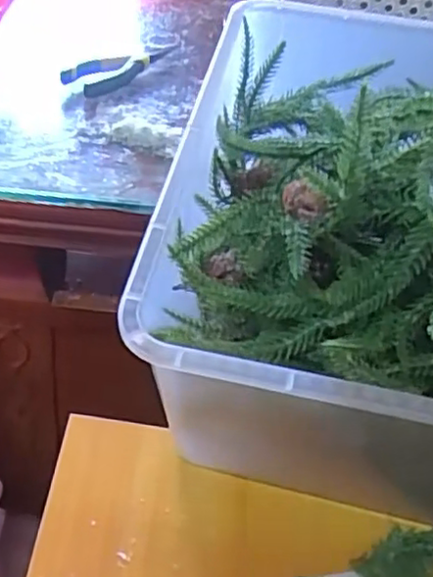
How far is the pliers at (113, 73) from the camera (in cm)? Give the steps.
Edge pixels: (60, 73), (178, 47)
Real size across the line of sight ≈ 12.6 cm
Size in the image = sqrt((178 - 60)^2 + (73 - 47)^2) = 121 px
Focal length ≈ 670 px
Distance = focal length * real size / size in the image = 670 * 12.6 / 121 = 69.8 cm
